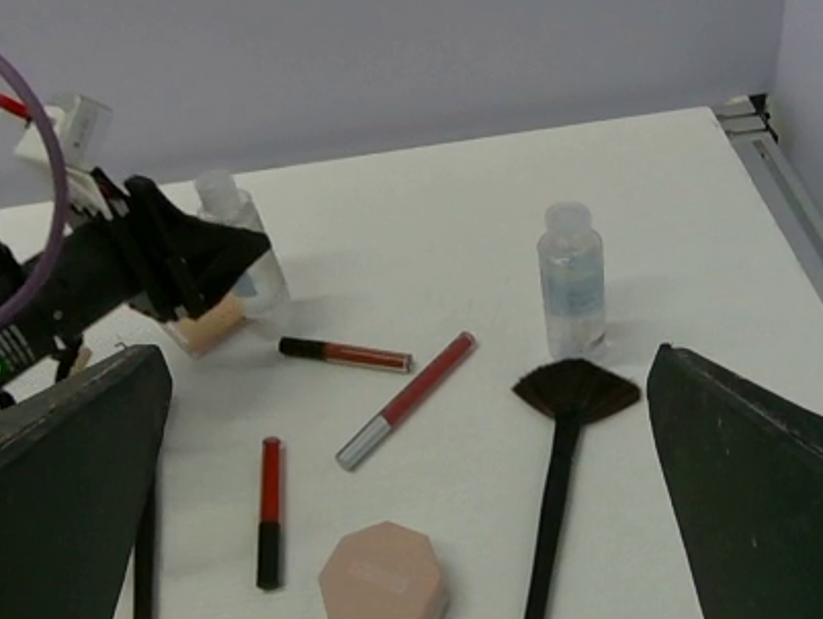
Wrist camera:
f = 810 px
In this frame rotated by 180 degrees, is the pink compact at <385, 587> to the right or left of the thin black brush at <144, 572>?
left
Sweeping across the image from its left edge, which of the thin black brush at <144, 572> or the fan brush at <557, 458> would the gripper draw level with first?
the thin black brush
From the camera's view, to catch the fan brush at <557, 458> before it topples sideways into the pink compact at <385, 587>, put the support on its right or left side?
left
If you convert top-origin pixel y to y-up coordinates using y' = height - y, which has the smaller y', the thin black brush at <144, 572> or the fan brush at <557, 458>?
the thin black brush
